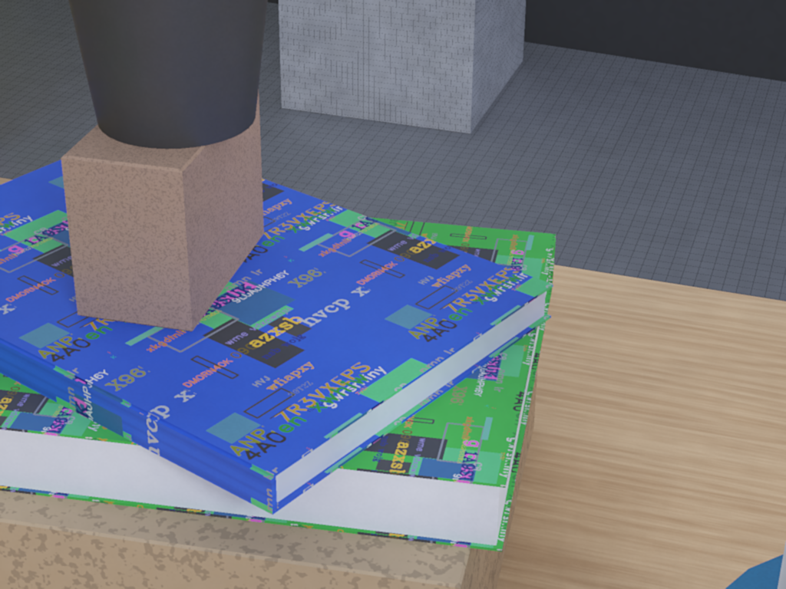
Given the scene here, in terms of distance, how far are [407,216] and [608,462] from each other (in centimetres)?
224.9

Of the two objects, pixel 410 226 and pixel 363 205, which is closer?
pixel 410 226

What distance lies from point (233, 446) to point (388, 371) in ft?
0.204

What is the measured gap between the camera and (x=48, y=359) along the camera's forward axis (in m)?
0.494

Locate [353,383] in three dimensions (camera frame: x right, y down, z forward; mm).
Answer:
(-12, 28, 483)

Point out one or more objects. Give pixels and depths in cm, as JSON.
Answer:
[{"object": "box", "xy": [160, 225], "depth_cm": 49.1}]

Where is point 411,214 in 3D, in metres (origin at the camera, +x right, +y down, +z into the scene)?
(0.036, -0.152, 2.895)

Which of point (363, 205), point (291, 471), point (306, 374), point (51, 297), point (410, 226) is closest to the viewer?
point (291, 471)

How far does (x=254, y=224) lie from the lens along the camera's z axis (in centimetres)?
55.8

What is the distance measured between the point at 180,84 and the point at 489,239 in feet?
0.541

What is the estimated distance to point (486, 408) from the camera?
0.496 metres

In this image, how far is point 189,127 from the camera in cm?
49.0

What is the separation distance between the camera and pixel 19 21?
382.3 cm

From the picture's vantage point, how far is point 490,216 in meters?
2.890

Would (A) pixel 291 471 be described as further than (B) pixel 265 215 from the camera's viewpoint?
No

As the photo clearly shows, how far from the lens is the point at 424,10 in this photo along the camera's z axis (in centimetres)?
312.6

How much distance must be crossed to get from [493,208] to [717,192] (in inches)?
17.69

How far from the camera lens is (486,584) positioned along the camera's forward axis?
1.759ft
